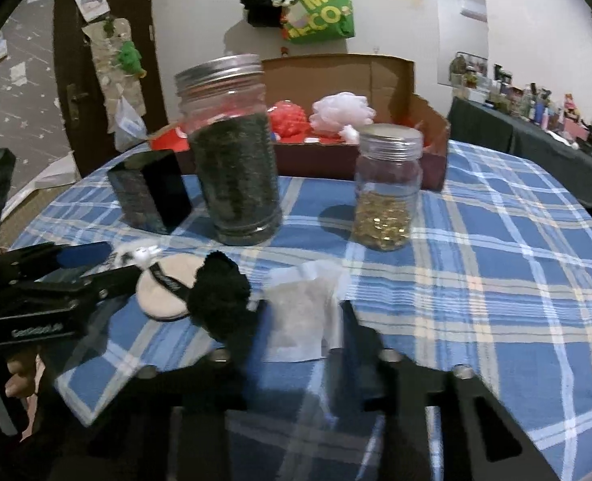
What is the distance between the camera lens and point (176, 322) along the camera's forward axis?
129 mm

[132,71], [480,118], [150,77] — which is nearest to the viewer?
[480,118]

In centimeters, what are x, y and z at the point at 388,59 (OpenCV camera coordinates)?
(16.3, -32.6, 33.5)

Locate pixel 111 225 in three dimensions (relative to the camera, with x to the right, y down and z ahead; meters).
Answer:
(-0.210, -0.018, 0.227)

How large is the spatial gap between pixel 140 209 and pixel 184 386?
0.19 m

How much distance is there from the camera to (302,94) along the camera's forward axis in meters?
0.42

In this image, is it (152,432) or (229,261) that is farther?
(229,261)

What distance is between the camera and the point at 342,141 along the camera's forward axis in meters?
0.34

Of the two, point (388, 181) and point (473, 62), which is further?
point (473, 62)

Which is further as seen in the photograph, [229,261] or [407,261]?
[407,261]

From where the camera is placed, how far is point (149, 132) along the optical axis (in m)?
1.38

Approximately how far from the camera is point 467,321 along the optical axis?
0.361 ft

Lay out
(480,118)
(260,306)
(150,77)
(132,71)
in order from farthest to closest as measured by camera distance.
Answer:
(150,77)
(132,71)
(480,118)
(260,306)

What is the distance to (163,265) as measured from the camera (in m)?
0.15

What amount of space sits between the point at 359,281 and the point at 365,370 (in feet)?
0.26

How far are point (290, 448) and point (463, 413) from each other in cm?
6.8

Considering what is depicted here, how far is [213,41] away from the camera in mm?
1097

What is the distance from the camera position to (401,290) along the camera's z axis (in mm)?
135

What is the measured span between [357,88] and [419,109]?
15.0 cm

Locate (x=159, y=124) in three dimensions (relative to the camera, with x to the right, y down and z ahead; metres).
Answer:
(-0.984, -0.836, 1.459)

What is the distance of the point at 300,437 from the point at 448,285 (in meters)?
0.12

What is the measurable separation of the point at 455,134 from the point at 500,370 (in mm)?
1268

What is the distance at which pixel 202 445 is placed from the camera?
1.62 inches
